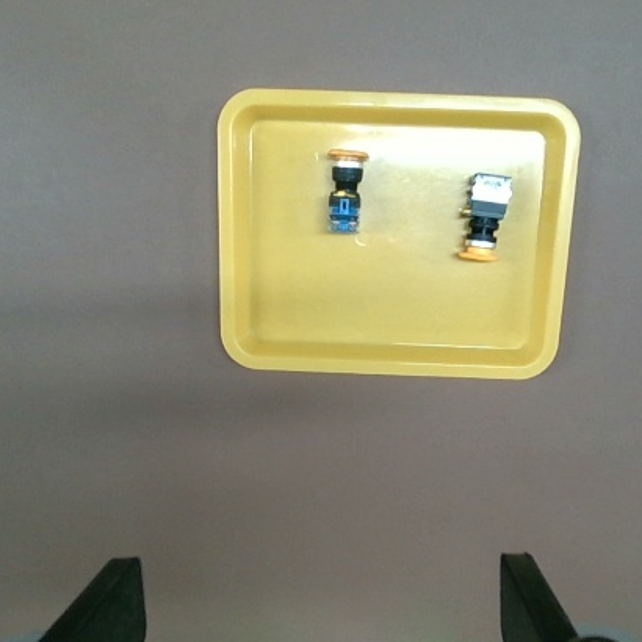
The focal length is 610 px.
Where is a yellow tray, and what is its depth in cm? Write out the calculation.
Position in the image: (381, 299)
Endpoints: (219, 227), (568, 240)
Span in pixels = sqrt((568 - 219)**2 + (240 - 227)**2) = 349 px
Real span ~ 33.2 cm
Distance = focal length * real span / span in pixels = 610 * 33.2 / 349 = 58.0 cm
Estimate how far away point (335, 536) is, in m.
0.673
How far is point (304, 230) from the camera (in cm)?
60.2
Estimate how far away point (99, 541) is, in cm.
68.3
